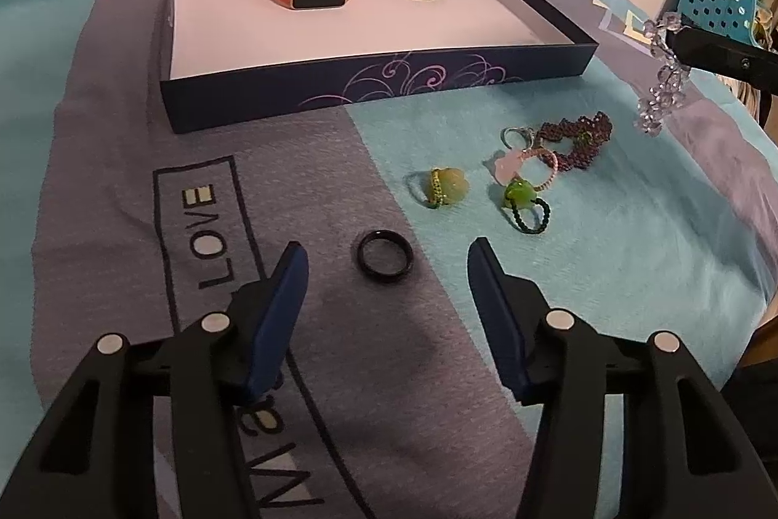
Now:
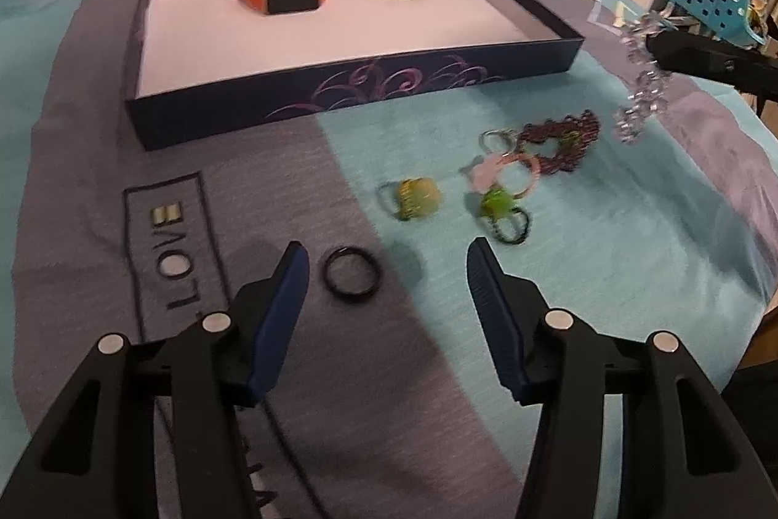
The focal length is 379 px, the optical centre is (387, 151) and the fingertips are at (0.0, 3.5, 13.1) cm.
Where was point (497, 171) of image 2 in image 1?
[518, 165]
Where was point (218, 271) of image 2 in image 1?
[252, 252]
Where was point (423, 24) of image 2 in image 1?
[444, 24]
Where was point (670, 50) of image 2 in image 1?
[690, 47]
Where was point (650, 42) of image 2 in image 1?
[672, 38]
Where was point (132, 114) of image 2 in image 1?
[164, 96]
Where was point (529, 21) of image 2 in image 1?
[543, 26]
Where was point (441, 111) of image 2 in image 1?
[463, 107]
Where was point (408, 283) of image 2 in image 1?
[437, 266]
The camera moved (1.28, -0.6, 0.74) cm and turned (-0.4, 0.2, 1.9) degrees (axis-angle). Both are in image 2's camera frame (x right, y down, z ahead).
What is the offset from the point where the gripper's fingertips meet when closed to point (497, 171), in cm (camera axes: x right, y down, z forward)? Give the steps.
In image 1: (518, 165)
Lens distortion: too large to triangulate
Depth by eye ≈ 18.4 cm
Right of the camera ≈ 5.5 cm
Down from the camera ≈ 1.0 cm
Offset = (right, down, depth) - fingertips = (5.5, 1.0, 18.4) - (0.0, 3.5, 13.1) = (5.5, -2.5, 5.3) cm
Is that point where the fingertips would close? no
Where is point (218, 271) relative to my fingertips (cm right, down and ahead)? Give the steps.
In image 1: (252, 252)
Lens distortion: too large to triangulate
Depth by eye ≈ 12.7 cm
Right of the camera ≈ -6.3 cm
Down from the camera ≈ 4.5 cm
Offset = (right, down, depth) - fingertips = (-6.3, 4.5, 12.7) - (0.0, 3.5, 13.1) = (-6.3, 1.0, -0.4) cm
Is that point where the fingertips would close? no
